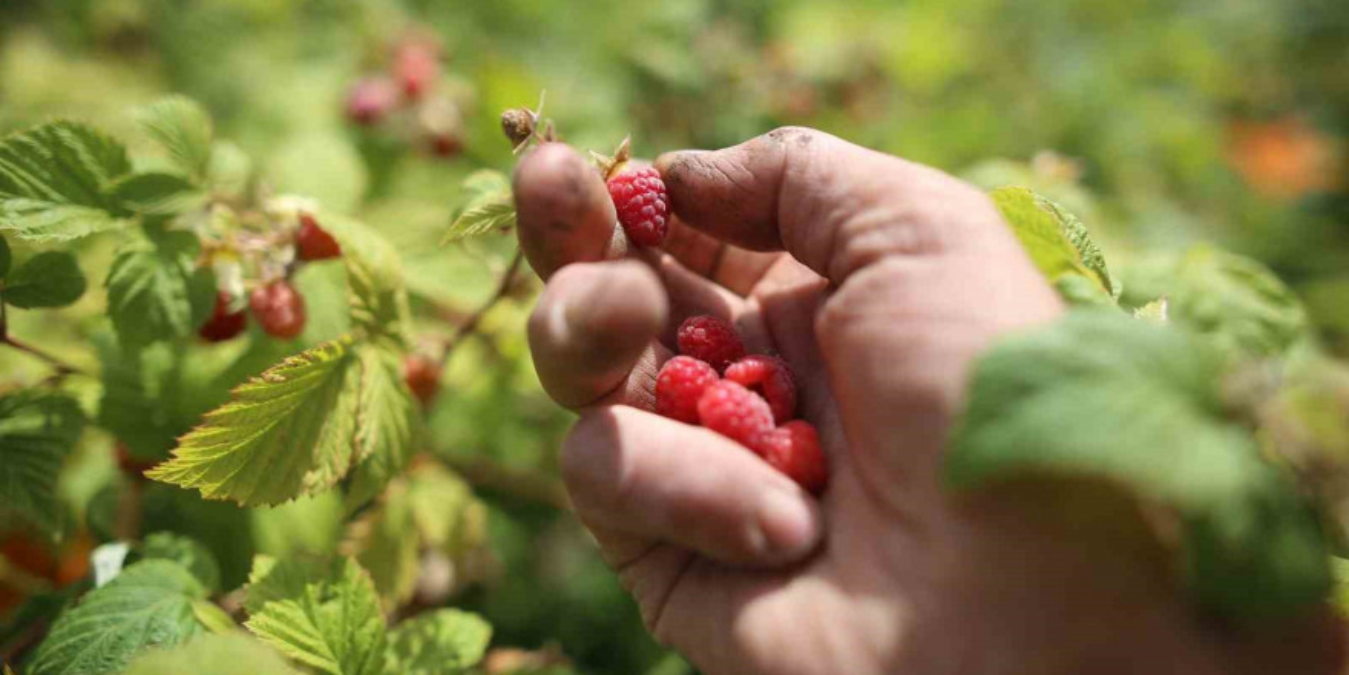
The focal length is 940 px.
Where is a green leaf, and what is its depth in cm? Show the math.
Pixel: (1144, 451)
Endpoints: (991, 350), (1328, 574)
Size in the image = √((1328 − 991)² + (574 − 350)²) = 405 px
True size ≈ 6.5 cm
Depth = focal length × true size ÷ size in the image = 940 × 6.5 ÷ 405 = 15.1 cm
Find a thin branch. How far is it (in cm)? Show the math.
Pixel: (485, 307)
Endpoints: (440, 361), (523, 252)
Size in the image = √((523 − 440)² + (361 − 252)²) = 137 px
True size ≈ 4.1 cm
Depth = focal length × true size ÷ size in the image = 940 × 4.1 ÷ 137 = 28.1 cm
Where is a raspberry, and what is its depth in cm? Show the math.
Pixel: (641, 204)
Endpoints: (632, 169), (652, 244)
Size in the image = √((652 − 632)² + (244 − 169)²) = 78 px
True size ≈ 1.8 cm
Depth = focal length × true size ÷ size in the image = 940 × 1.8 ÷ 78 = 21.7 cm
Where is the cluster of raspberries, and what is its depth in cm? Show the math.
Pixel: (741, 399)
Endpoints: (678, 341), (828, 476)
Size in the image = √((828 − 678)² + (476 − 341)²) = 202 px
True size ≈ 4.6 cm
Depth = focal length × true size ÷ size in the image = 940 × 4.6 ÷ 202 = 21.4 cm
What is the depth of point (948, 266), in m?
0.191
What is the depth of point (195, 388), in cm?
26.7
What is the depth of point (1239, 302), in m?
0.272
